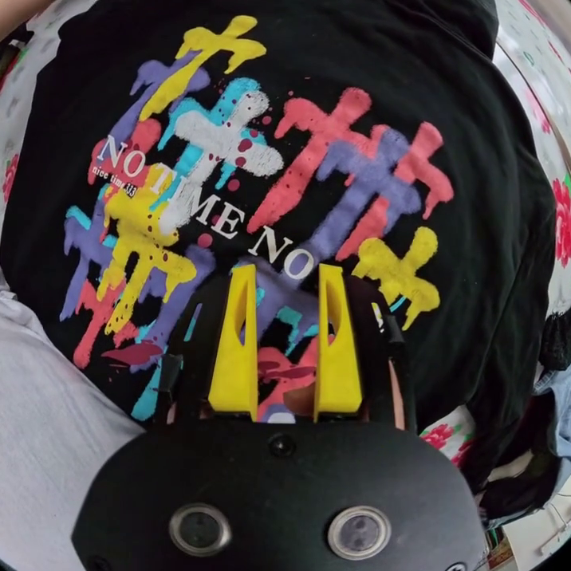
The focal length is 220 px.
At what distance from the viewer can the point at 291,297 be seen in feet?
0.65

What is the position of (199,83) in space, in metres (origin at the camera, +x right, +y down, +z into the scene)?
(-0.076, -0.184, 0.142)

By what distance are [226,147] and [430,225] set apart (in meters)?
0.19

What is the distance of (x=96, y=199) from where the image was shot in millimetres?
178

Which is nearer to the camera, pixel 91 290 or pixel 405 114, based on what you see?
pixel 405 114

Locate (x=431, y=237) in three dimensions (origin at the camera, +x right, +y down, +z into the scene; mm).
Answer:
(129, -40, 171)

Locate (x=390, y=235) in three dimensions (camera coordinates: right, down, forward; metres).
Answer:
(0.089, -0.041, 0.174)

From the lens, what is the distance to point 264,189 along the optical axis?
17.1cm

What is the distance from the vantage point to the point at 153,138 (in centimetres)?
16.0

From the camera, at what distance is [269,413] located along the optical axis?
226 mm

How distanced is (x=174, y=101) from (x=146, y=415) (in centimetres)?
36.3

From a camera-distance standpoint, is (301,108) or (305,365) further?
(305,365)

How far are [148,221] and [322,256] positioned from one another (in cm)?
16.3

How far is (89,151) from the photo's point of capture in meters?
0.16

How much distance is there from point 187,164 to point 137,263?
4.38 inches

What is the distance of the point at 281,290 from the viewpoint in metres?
0.20

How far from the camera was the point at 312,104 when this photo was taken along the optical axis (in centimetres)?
14.8

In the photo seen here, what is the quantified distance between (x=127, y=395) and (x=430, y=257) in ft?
1.22

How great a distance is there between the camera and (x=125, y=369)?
0.22m

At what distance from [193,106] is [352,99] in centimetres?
14.2
